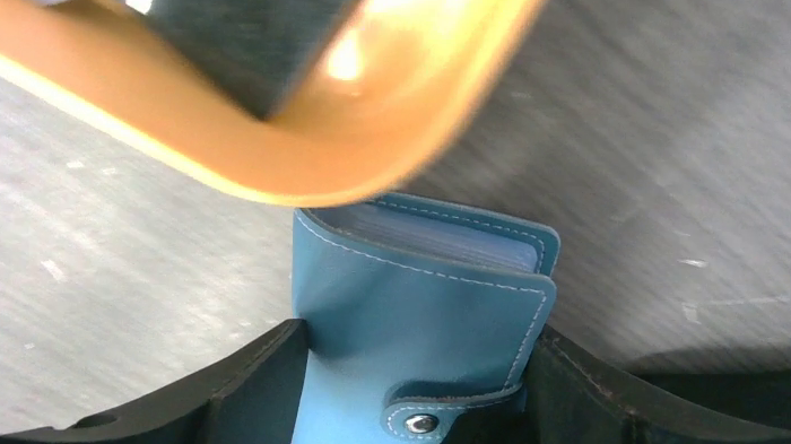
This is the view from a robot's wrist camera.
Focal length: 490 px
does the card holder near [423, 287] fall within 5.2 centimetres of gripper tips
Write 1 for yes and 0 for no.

1

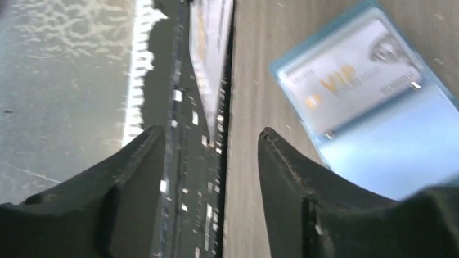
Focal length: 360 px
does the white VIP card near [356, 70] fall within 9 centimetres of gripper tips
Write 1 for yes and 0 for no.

0

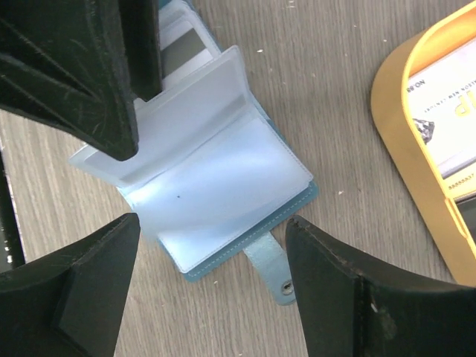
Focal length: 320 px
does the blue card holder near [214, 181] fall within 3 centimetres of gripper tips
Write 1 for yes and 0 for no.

0

